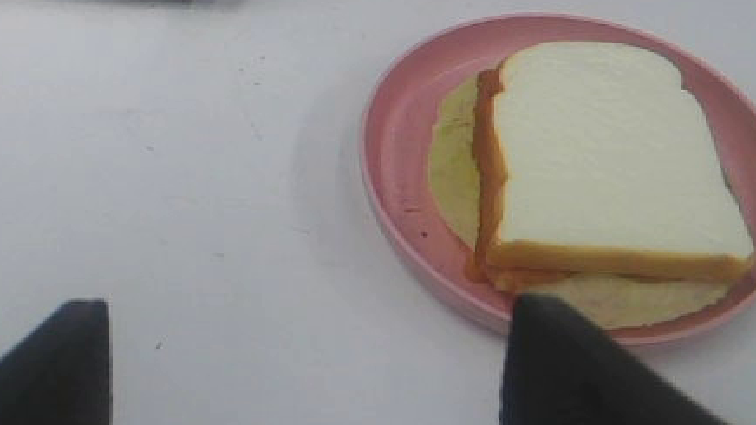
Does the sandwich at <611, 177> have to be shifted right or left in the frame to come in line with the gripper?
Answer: left
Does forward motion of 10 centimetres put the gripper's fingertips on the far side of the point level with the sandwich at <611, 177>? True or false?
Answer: false
